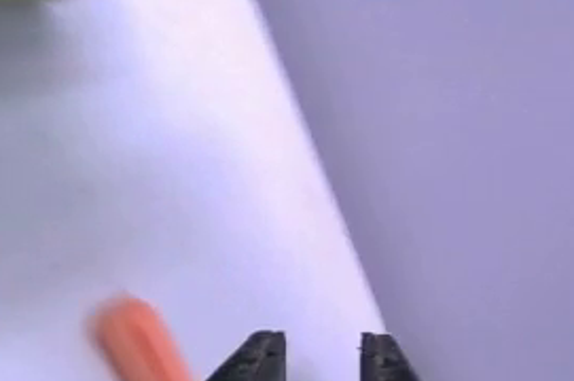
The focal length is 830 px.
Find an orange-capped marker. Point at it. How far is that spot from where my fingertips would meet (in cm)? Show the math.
Where the fingertips would meet: at (320, 349), depth ≈ 14.9 cm
Orange-capped marker: at (138, 343), depth ≈ 31.5 cm
Ahead = object depth - fingertip depth = 31.5 - 14.9 = 16.6 cm
Right of the fingertips ≈ -7.5 cm
Down from the fingertips ≈ 1.7 cm
Distance = √(ahead² + right² + down²) = √(16.6² + (-7.5)² + 1.7²) = 18.3 cm
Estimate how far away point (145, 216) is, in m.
0.365
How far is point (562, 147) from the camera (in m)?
0.654
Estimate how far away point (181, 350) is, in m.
0.361
